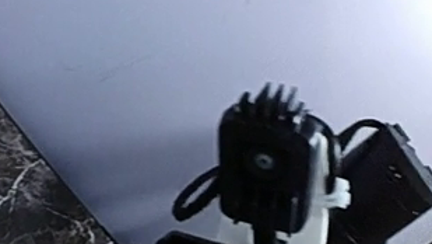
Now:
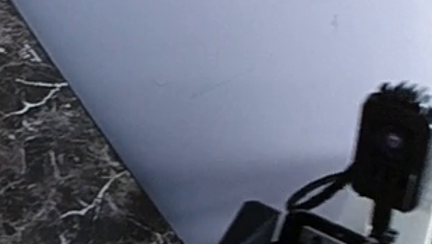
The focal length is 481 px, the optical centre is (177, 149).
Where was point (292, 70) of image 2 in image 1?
[204, 46]
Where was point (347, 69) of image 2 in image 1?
[260, 41]
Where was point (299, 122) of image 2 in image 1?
[214, 98]
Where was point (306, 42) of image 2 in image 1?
[217, 17]
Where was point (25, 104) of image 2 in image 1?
out of view
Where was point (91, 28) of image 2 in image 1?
out of view
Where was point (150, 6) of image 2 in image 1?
out of view
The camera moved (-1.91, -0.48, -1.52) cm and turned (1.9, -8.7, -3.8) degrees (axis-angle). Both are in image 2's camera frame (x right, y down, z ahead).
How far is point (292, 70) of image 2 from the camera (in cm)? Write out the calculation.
In image 1: (204, 46)
Lens distortion: small
Corrected for the turn = (204, 46) rotated by (-1.9, 8.7, 3.8) degrees = (284, 65)
Disparity in x = 284 - 292 = -8 px, too small to triangulate
Depth by eye ~ 71.7 cm
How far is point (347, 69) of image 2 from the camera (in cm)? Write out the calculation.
In image 1: (260, 41)
Lens distortion: too large to triangulate
Depth by eye ~ 68.7 cm
